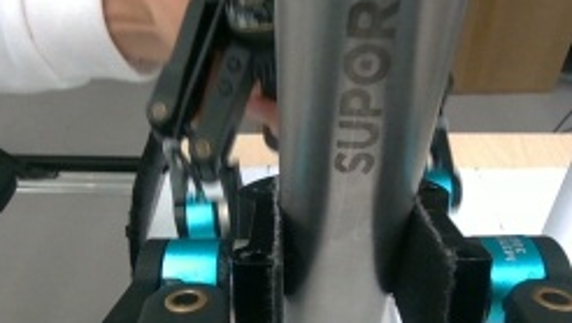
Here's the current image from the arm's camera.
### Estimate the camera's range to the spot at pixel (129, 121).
1.79 m

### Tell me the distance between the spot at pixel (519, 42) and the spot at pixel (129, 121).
1.46 m

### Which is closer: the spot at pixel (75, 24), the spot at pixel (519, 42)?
The spot at pixel (75, 24)

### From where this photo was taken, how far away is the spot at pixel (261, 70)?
0.20 m

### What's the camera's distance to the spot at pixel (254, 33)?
0.19 m

